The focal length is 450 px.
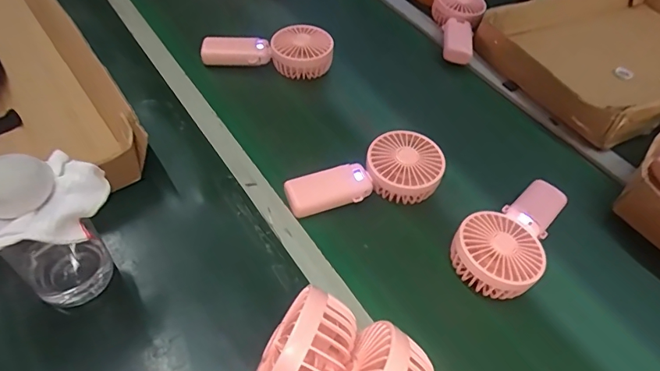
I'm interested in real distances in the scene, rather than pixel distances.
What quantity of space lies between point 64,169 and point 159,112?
0.23 metres

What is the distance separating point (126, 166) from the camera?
1.502ft

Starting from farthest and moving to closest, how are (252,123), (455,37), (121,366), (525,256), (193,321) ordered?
1. (252,123)
2. (455,37)
3. (525,256)
4. (193,321)
5. (121,366)

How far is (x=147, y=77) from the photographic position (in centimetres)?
59.8

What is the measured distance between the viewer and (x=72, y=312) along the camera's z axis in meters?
0.38

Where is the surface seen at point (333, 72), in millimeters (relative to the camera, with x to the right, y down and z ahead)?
(6, -191, 754)

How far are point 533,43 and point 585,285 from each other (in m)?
0.46

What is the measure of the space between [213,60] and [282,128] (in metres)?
0.24

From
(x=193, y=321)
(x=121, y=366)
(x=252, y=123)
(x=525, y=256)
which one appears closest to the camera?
(x=121, y=366)

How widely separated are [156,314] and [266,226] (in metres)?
0.13

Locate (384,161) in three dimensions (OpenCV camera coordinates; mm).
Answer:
(62, -27, 515)

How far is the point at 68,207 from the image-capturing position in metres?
0.31

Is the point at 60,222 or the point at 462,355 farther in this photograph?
the point at 462,355

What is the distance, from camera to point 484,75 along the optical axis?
70.4 centimetres

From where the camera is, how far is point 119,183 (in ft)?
1.54

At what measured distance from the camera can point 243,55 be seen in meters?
0.62

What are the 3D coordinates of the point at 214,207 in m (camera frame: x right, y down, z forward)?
(-0.123, 0.024, 0.474)

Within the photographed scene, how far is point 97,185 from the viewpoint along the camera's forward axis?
12.70 inches

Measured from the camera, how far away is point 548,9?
2.666 ft

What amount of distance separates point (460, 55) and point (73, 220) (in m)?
0.60

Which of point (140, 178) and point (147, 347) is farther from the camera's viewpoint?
point (140, 178)

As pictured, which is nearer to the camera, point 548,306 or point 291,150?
point 548,306

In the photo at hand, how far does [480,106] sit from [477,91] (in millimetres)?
32
